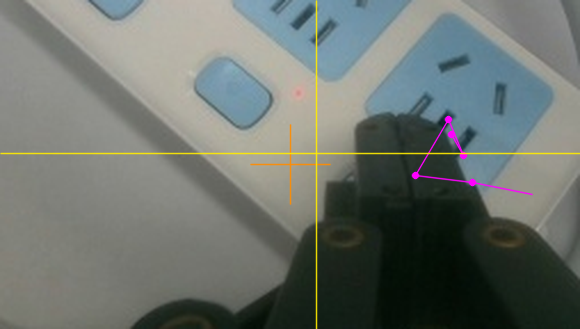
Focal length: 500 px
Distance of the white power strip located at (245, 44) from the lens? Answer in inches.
4.7 inches

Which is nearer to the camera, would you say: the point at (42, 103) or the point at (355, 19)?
The point at (355, 19)

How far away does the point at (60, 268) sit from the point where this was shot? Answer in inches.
5.6 inches

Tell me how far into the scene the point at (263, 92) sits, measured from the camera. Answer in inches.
4.6 inches

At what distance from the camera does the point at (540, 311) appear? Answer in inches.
2.1 inches

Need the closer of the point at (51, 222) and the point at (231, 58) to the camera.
The point at (231, 58)

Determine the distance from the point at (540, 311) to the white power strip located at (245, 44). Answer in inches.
3.5 inches

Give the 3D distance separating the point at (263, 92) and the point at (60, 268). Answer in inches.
3.0 inches

